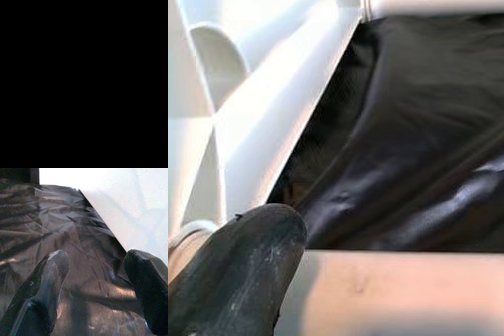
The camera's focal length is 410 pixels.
The white rail at (408, 312) lies at roughly 9.9 centimeters from the camera.
The distance from the white rail at (408, 312) to pixel (409, 127) is 17.9 centimeters.
Pixel (311, 300) is at a depth of 10.3 centimeters.
In this photo, of pixel (331, 276) and pixel (257, 227), the more distant one is pixel (331, 276).
The range from the camera to pixel (217, 314) is 6.4 centimeters.
Of pixel (385, 142) and pixel (342, 224), the more remote from the camera is pixel (385, 142).
A straight line from pixel (217, 314) to pixel (331, 276) would be 4.6 centimeters long.
As the crow flies, pixel (342, 224) to pixel (385, 142) is 7.9 centimeters.
